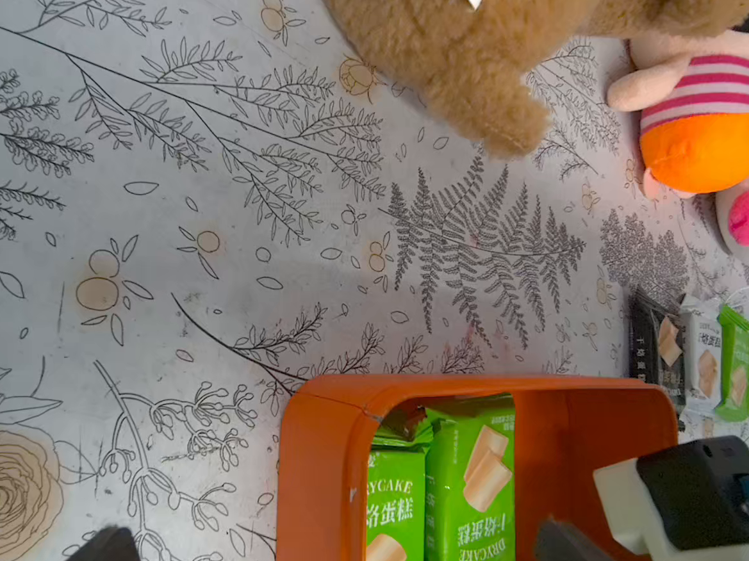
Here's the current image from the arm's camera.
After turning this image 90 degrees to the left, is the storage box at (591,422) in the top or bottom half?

top

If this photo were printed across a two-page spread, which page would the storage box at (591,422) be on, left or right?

right

